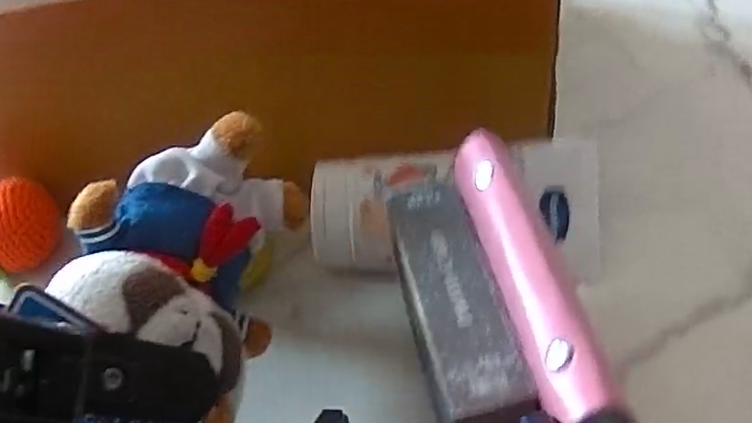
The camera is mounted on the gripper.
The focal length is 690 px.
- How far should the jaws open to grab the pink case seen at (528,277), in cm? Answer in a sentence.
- The width of the pink case seen at (528,277) is 1.9 centimetres.
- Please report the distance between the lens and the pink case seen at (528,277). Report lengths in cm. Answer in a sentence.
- In this image, the depth of the pink case seen at (528,277) is roughly 17.9 centimetres.
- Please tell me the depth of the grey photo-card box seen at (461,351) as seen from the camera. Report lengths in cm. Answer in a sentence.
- From the viewpoint of this photo, the grey photo-card box seen at (461,351) is 18.3 centimetres away.
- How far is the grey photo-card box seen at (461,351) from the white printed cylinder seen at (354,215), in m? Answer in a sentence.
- The grey photo-card box seen at (461,351) and the white printed cylinder seen at (354,215) sit about 0.093 metres from each other.
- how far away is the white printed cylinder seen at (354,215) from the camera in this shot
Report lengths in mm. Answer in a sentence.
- Measured from the camera, the white printed cylinder seen at (354,215) is 257 millimetres away.
